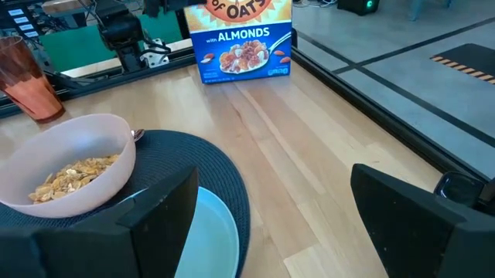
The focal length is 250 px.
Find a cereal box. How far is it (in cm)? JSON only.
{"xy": [244, 42], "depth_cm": 50.9}
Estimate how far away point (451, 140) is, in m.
1.49
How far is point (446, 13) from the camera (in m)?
2.87
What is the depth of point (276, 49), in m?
0.52
